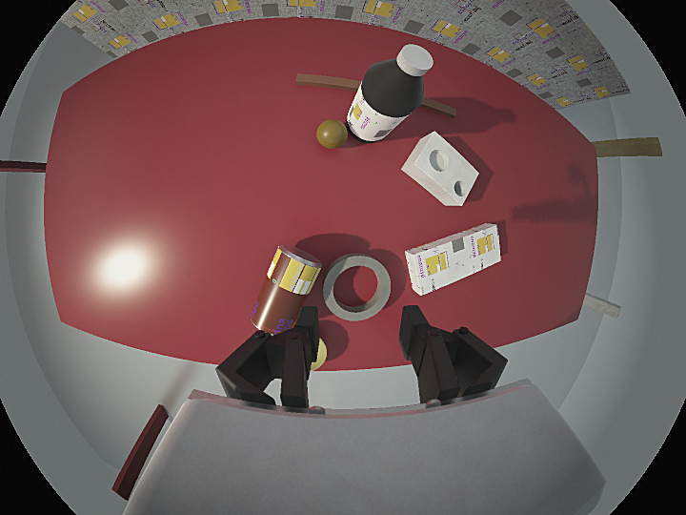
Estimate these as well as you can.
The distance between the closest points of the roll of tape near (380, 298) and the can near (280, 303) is 15 millimetres.
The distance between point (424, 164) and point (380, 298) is 214 millimetres.
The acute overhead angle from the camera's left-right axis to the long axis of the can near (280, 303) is 63 degrees.
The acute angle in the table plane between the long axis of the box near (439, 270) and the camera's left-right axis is 16 degrees.
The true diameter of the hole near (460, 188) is 25 millimetres.
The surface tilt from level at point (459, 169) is 0 degrees.
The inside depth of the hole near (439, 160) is 12 millimetres.
